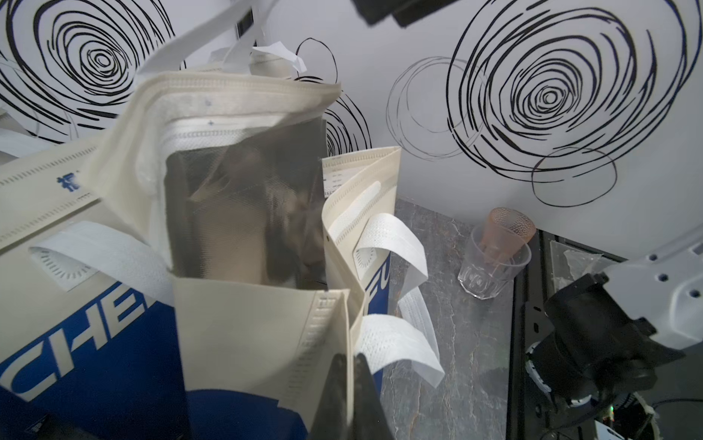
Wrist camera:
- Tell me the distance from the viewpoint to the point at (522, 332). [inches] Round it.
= 15
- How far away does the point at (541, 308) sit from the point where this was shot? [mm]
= 401
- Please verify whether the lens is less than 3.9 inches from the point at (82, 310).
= No.
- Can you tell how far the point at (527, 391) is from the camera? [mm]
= 312
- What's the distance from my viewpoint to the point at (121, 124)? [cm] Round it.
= 8
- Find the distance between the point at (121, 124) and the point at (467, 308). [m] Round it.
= 0.44
